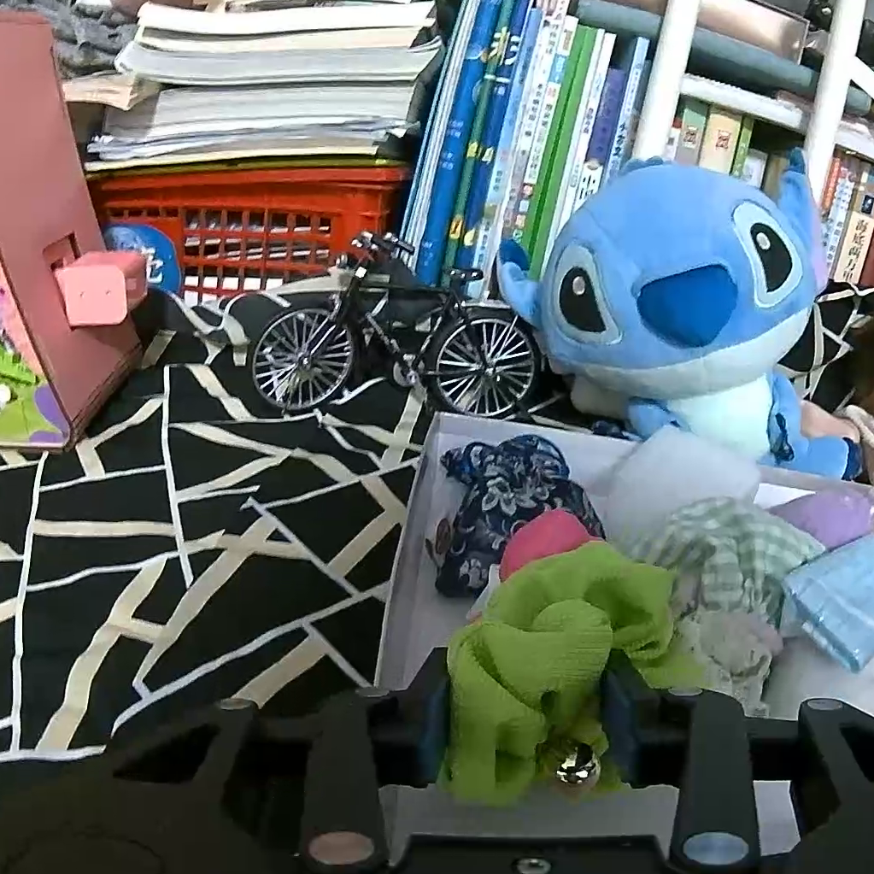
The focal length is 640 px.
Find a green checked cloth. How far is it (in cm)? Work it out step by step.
Location: (729, 551)
Opposite edges: (665, 522), (783, 598)
Size in the image = √((783 - 665)² + (598 - 522)²) = 140 px
Real size ≈ 4.9 cm
Distance from the camera = focal length · real size / size in the image = 640 · 4.9 / 140 = 22.4 cm
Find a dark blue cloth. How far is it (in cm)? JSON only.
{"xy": [519, 478], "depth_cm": 26.8}
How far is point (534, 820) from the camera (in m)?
0.157
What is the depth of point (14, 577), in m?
0.189
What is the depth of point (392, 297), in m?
0.352
